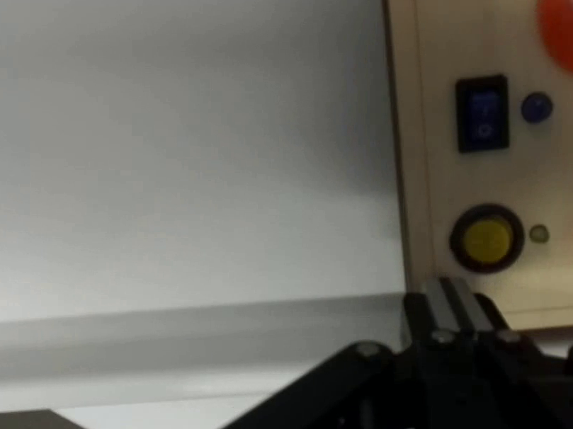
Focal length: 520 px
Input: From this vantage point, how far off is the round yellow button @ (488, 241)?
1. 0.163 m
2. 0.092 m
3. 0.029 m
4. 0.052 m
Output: 1.
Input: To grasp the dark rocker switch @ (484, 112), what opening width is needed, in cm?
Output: 1.5 cm.
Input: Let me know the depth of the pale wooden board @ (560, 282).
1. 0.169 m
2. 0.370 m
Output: 1.
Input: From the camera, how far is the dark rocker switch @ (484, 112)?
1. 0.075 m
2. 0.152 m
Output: 2.
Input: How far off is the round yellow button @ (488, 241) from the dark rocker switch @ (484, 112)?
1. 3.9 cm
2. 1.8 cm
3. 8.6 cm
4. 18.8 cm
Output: 1.
